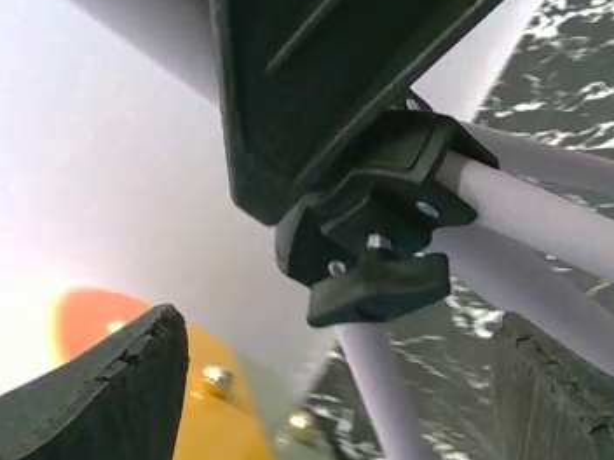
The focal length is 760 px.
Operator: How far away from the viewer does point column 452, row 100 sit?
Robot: Maybe 72.5 centimeters.
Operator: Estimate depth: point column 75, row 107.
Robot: 61.5 centimeters.
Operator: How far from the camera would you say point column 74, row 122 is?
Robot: 61.6 centimeters from the camera.
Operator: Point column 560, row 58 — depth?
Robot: I'd say 65.7 centimeters.
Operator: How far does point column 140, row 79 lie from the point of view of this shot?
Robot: About 63.0 centimeters from the camera.
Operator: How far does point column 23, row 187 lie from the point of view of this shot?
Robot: 60.9 centimeters.
